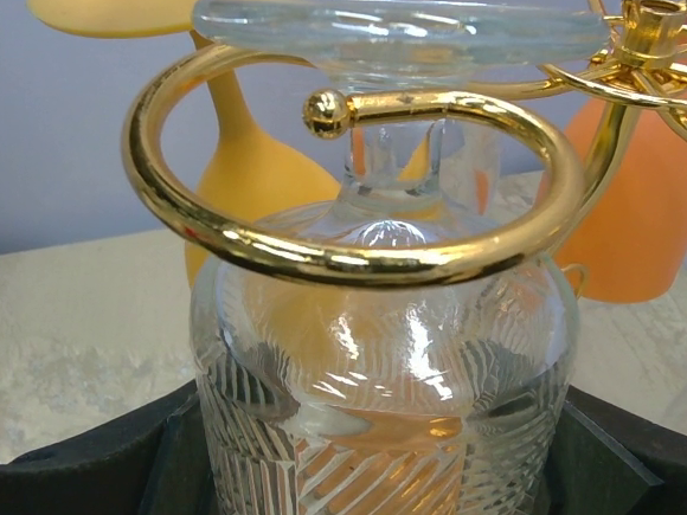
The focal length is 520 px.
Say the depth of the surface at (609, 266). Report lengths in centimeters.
24.2

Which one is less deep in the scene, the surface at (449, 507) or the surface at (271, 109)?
surface at (449, 507)

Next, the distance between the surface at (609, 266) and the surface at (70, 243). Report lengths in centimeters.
55.4

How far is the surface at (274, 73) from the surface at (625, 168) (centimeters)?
38.6

